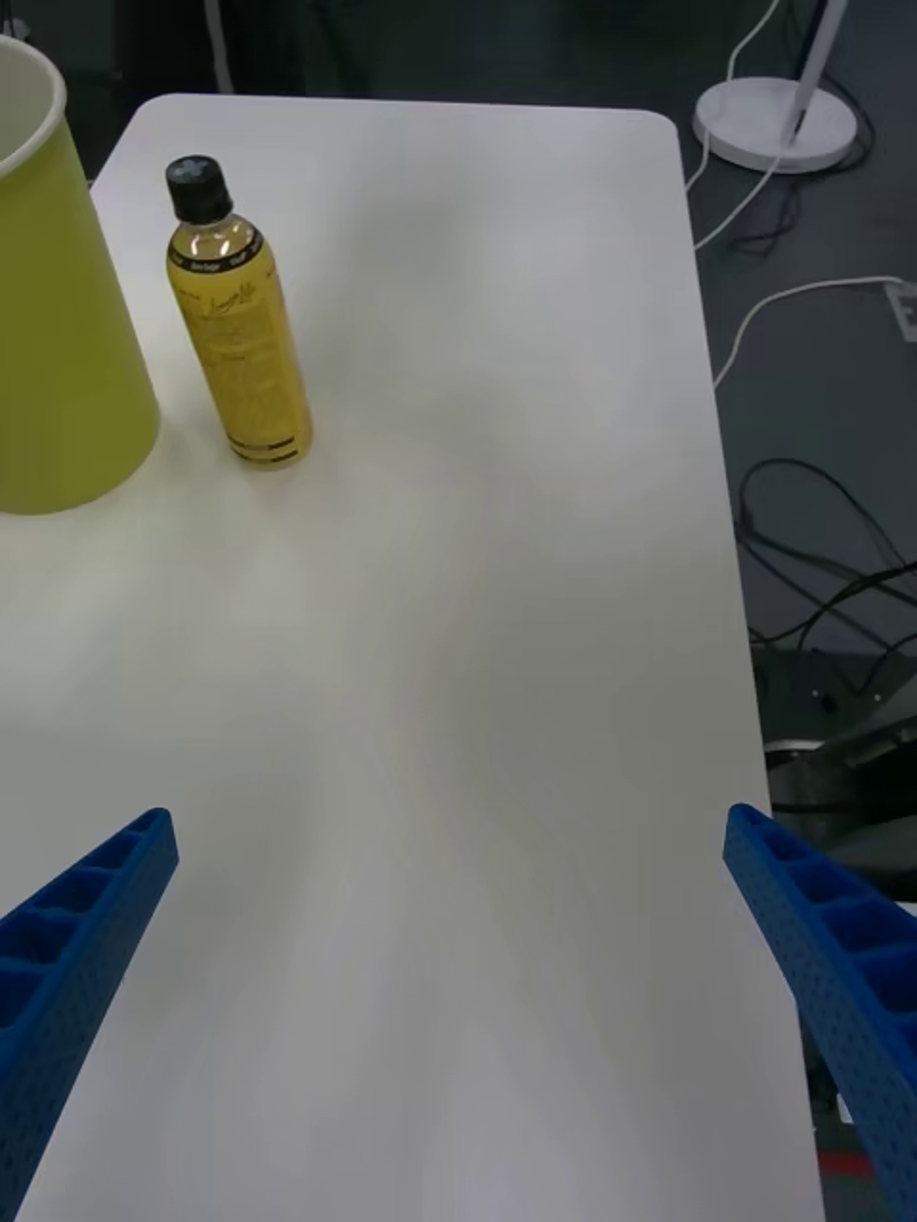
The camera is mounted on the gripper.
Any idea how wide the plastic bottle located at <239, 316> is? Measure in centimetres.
6.0 cm.

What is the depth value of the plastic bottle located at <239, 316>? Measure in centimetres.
44.4 cm.

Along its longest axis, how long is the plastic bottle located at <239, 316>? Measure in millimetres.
199 mm.

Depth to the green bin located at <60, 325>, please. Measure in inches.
17.3 in.

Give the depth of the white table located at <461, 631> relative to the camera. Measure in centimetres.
47.9 cm.

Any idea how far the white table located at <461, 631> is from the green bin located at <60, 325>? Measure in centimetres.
30.1 cm.

